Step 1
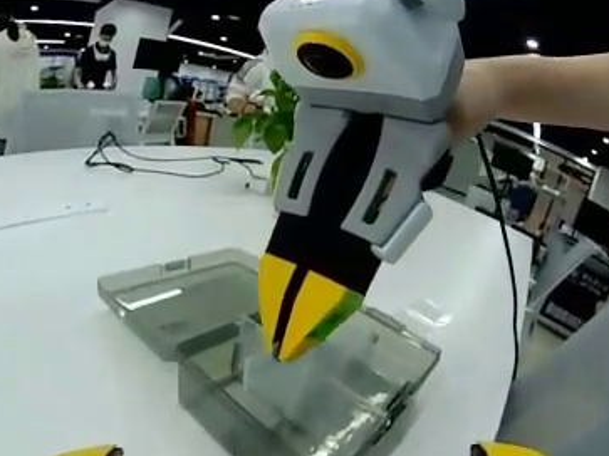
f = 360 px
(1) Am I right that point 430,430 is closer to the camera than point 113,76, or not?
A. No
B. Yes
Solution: B
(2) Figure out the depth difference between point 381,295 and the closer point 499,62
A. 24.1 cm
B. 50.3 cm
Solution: A
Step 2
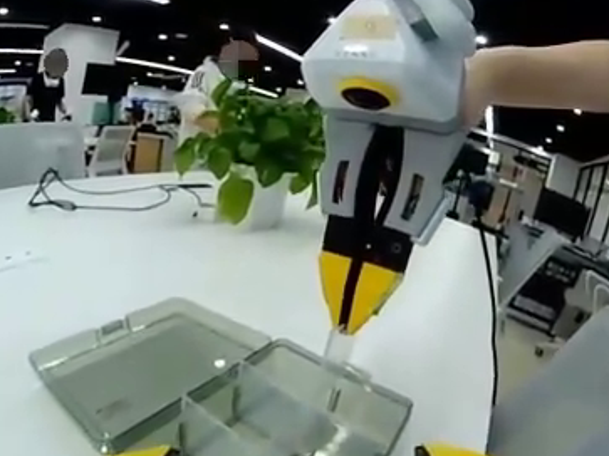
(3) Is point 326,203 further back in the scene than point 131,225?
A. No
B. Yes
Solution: A
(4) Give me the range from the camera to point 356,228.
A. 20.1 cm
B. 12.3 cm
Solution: A
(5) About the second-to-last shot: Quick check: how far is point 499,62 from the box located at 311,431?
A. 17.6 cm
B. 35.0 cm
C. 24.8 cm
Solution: C
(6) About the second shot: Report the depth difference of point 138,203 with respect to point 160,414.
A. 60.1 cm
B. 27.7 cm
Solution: A
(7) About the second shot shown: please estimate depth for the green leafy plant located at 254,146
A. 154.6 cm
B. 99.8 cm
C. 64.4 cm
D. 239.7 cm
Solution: C
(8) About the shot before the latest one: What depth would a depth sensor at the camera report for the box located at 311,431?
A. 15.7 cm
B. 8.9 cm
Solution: A
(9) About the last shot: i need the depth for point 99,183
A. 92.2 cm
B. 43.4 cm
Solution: A
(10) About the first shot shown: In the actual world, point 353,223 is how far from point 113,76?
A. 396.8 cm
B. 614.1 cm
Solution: A
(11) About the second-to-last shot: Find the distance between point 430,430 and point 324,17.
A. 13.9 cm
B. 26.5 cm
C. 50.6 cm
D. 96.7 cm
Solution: B
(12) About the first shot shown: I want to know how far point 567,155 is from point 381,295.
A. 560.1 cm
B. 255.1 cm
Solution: A
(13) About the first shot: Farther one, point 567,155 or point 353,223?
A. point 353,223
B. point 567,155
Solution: B
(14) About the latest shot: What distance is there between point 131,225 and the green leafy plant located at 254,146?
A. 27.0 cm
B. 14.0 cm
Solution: A
